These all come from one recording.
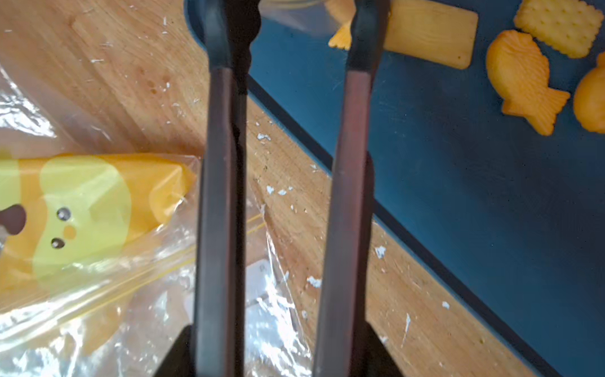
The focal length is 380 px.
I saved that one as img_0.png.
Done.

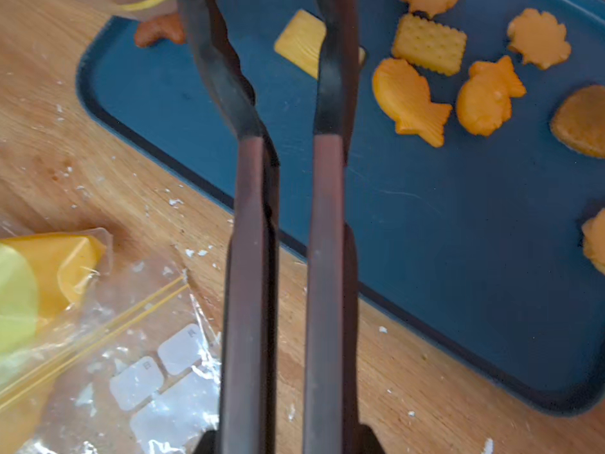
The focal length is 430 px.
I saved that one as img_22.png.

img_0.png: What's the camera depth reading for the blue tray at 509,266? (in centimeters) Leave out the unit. 25.6
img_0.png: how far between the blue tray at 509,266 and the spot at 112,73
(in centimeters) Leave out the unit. 28.4
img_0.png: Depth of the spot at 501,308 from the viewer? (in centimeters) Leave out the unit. 25.8
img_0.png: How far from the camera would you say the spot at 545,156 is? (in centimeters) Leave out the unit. 25.3
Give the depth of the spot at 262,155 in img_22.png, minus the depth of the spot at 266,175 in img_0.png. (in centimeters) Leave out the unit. -15.6
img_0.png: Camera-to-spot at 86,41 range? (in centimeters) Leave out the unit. 24.0
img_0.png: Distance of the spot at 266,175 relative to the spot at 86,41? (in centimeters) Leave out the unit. 15.1
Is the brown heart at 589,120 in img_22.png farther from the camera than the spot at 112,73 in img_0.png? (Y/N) Y.
